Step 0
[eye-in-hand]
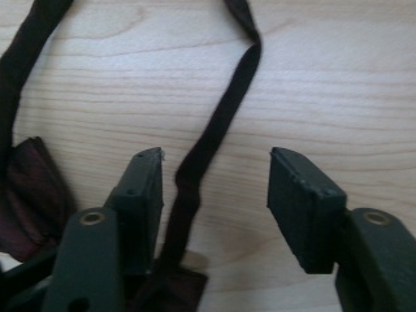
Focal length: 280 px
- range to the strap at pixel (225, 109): 126 mm.
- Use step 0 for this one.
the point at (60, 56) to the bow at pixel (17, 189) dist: 65 mm.
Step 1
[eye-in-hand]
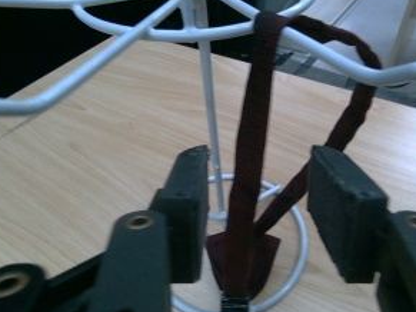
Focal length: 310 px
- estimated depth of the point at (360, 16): 2002 mm.
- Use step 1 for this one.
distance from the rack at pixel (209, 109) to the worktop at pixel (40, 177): 252 mm.
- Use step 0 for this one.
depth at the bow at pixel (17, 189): 126 mm.
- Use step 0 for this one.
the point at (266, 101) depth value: 126 mm.
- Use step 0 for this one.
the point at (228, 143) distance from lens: 128 mm.
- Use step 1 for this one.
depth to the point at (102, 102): 433 mm.
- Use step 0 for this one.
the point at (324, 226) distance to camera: 74 mm.
